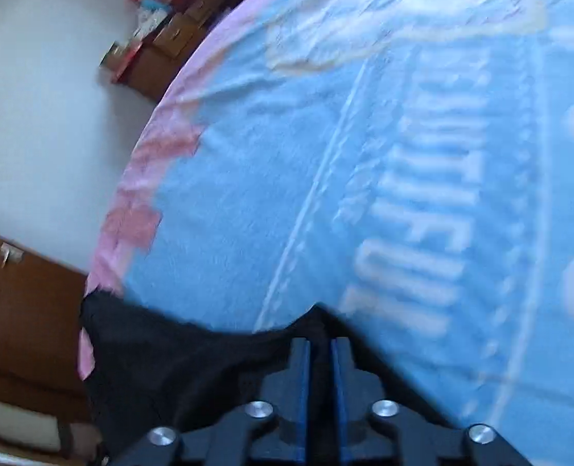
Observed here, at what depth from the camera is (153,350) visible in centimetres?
19.5

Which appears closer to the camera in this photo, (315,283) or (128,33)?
(315,283)

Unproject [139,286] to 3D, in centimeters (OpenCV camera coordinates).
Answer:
(-16.2, 5.4, 31.6)

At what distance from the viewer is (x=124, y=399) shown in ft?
0.621

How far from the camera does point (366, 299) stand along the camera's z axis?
0.429 feet

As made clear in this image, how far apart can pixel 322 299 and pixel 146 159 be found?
402mm

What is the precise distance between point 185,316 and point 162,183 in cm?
20.1

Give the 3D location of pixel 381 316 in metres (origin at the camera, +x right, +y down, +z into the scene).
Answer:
(0.039, 0.034, 0.123)

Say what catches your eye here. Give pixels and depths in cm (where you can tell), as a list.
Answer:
- pants (189, 363)
- blue polka-dot sheet (493, 167): 11.3 cm

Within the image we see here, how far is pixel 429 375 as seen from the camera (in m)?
0.099

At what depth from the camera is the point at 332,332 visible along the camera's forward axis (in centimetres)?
13.2

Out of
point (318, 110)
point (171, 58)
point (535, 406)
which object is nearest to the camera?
point (535, 406)

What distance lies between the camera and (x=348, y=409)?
0.069 metres

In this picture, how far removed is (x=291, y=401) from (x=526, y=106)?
15.8 cm

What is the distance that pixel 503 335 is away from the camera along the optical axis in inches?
3.41

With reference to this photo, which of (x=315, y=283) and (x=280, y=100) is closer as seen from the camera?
(x=315, y=283)

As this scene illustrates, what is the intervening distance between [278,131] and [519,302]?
0.676ft

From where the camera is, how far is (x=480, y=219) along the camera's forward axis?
0.360ft
